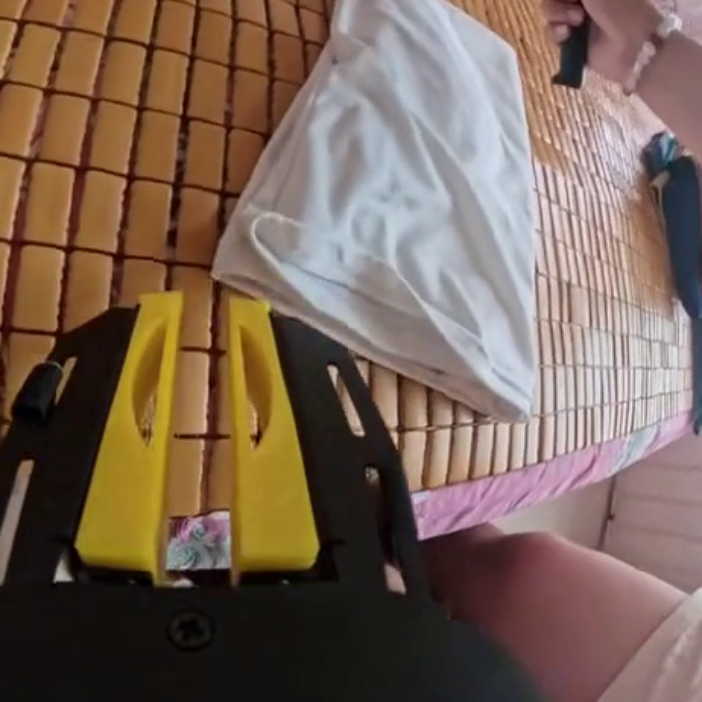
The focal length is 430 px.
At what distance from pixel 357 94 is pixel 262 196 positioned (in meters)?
0.114

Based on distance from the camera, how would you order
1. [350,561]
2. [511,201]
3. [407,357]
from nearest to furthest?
[350,561] < [407,357] < [511,201]

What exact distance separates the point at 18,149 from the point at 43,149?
0.043 ft

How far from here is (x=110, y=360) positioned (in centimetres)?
8.3

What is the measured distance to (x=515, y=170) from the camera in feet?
1.318

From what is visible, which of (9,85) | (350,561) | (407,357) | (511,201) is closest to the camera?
(350,561)

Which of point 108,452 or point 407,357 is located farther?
point 407,357

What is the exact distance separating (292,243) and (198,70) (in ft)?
0.410

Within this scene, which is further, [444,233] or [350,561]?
[444,233]

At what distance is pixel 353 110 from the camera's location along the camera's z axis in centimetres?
26.5

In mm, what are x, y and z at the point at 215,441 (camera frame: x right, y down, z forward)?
(-69, 49, 218)

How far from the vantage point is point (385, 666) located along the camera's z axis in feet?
0.168

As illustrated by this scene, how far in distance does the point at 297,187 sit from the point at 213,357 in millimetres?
108

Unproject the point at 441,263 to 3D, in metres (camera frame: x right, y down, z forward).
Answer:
(0.069, -0.062, 0.319)

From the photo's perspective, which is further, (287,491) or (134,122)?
(134,122)

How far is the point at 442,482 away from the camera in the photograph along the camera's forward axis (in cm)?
32.4

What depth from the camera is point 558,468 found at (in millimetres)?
452

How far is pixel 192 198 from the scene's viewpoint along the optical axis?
0.212 m

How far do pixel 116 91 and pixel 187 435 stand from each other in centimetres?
19.6

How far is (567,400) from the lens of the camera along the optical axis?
44.9 centimetres

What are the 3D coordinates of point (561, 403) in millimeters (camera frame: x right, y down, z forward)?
(222, 57, 439)

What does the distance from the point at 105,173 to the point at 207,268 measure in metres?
0.076

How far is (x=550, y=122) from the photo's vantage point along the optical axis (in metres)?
0.491
